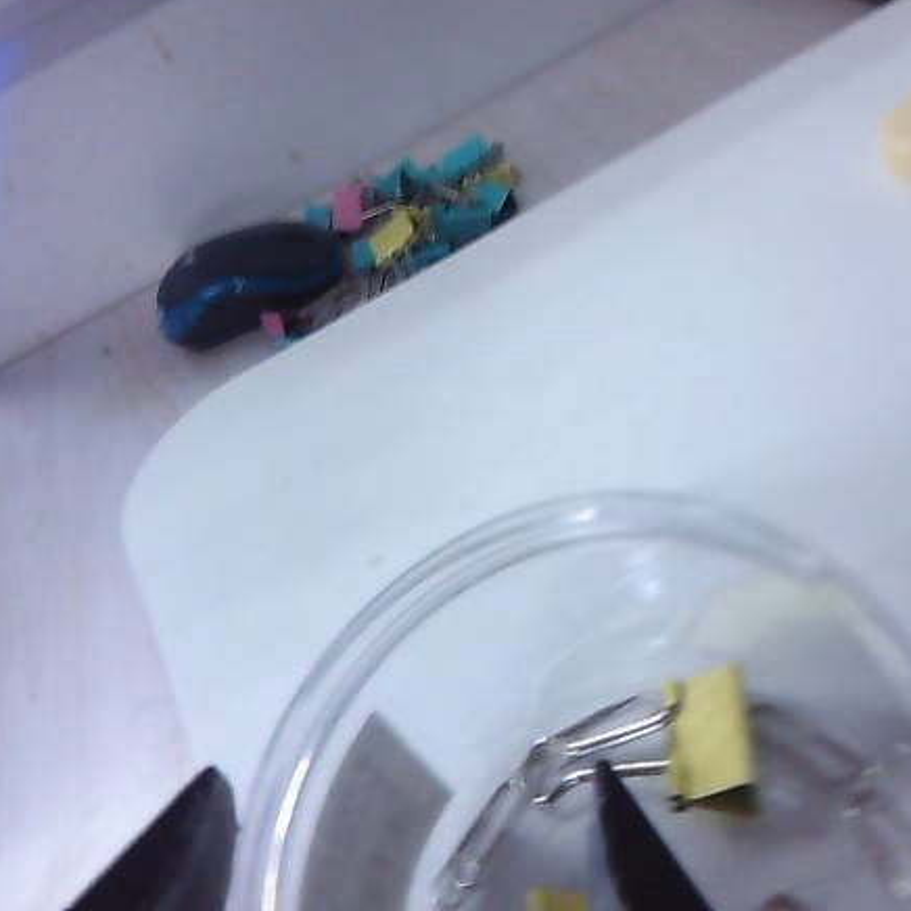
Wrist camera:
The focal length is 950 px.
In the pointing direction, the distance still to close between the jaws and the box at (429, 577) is 62 millimeters.
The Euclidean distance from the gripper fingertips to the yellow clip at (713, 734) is 101 millimeters.
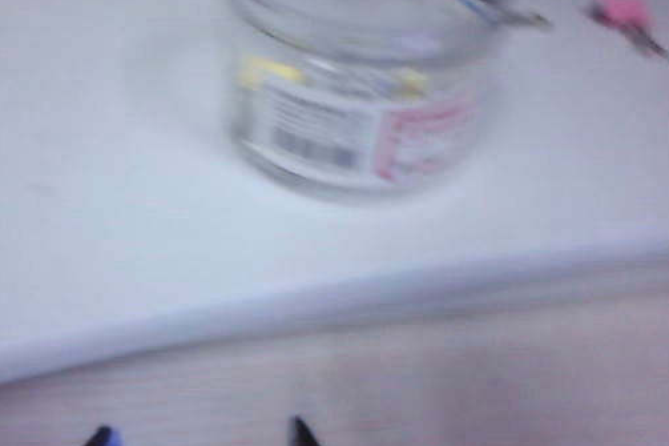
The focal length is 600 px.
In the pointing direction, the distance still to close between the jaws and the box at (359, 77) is 118 millimeters.
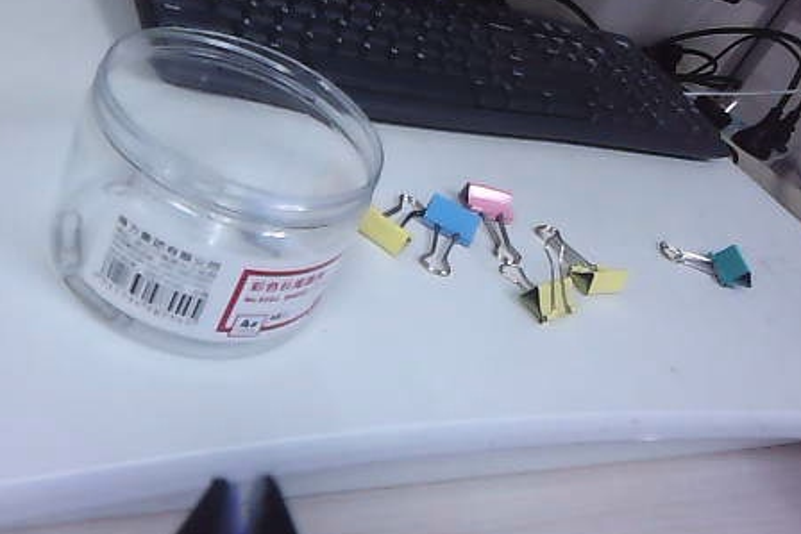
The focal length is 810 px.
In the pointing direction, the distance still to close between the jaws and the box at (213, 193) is 129 millimeters.
